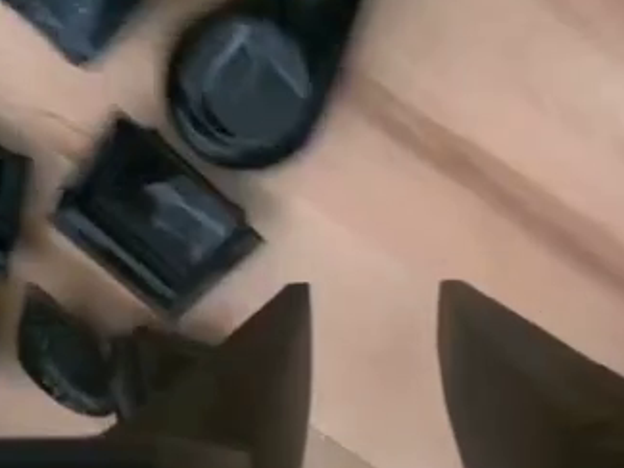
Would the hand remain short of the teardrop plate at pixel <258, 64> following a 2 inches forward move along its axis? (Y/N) Y
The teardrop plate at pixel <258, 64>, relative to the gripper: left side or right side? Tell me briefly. The lateral correction needed for the teardrop plate at pixel <258, 64> is to the left.
